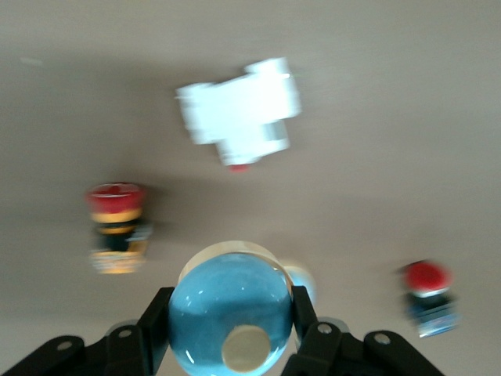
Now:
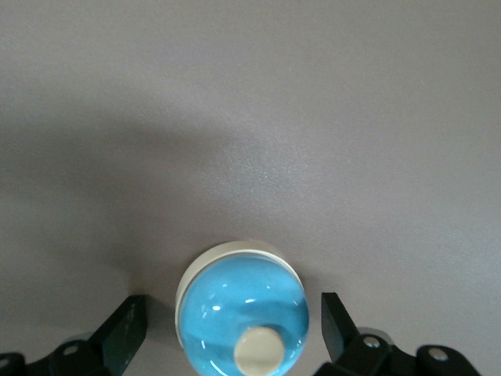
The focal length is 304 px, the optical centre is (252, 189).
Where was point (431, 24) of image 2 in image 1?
out of view
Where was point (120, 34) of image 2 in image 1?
[379, 18]
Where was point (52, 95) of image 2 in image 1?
[350, 60]
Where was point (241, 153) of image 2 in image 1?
[442, 67]
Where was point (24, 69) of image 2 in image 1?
[338, 51]
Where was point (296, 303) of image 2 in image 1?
moved
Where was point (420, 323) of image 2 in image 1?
out of view
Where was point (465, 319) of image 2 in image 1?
out of view
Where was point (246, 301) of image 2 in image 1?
moved
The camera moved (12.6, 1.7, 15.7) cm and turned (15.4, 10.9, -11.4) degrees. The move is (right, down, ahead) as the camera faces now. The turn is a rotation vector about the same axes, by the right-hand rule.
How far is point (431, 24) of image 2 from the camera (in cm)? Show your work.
In image 1: out of view, so can't triangulate
Depth ≈ 15.8 cm
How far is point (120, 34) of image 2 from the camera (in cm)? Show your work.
In image 1: (379, 18)
Lens distortion: small
With the camera's turn undone = (379, 18) rotated by (-15.4, -10.9, 11.4) degrees = (326, 138)
Shift in x = 326 − 120 = 206 px
Pixels from centre = 326 − 252 = 74 px
Depth = (focal length × move right − pixels from centre × move ahead) ÷ shift = (304 × 12.6 − 74 × 15.7) ÷ 206 = (3830.4 − 1161.8) ÷ 206 = 2668.6 ÷ 206 = 13.0 cm
